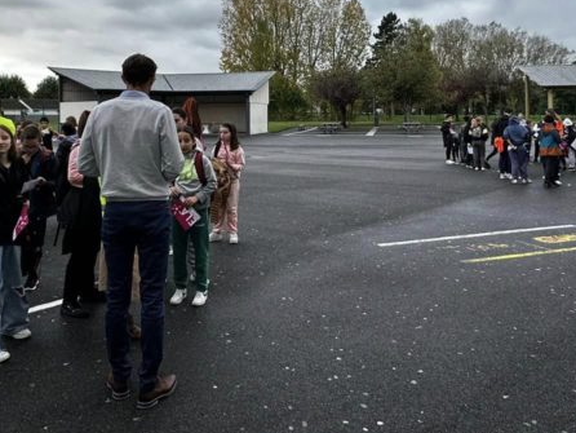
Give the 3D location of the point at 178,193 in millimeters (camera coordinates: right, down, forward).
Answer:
(-1007, -250, 5163)

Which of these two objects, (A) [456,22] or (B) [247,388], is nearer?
(B) [247,388]

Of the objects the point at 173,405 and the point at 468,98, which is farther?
the point at 468,98

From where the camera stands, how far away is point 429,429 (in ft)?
11.6

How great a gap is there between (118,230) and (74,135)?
19.6 feet

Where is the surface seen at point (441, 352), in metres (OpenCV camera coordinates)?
(1.16, 0.98, 4.53)

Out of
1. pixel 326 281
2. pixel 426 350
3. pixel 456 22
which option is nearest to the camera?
pixel 426 350

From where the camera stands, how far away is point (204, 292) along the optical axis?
18.7ft

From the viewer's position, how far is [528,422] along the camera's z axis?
3.59 m

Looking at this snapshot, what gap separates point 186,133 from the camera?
19.0 ft

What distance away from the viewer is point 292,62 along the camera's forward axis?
57.1 metres

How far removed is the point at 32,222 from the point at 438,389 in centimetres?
345

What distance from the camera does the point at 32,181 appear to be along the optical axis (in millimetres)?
4633

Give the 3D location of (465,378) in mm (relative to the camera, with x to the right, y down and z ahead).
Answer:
(1216, 1055, 4121)

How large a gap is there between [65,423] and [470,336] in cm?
308

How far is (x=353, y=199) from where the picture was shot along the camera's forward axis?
12428 millimetres

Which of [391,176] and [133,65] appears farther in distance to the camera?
[391,176]

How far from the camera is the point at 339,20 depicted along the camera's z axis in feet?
183

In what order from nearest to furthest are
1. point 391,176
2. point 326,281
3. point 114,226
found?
1. point 114,226
2. point 326,281
3. point 391,176

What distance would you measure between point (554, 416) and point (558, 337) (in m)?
1.30

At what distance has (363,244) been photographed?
26.5ft

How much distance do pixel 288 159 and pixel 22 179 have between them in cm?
1956

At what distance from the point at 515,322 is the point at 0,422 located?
4.01 metres
